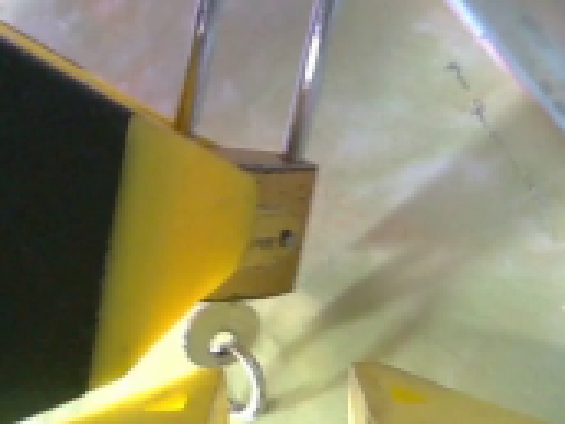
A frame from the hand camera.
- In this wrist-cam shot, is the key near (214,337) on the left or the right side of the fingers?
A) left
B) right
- A)
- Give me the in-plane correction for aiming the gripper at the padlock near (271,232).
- Left: 0.1 inches, up: 0.6 inches.
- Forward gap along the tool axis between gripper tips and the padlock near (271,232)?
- 0.9 inches.
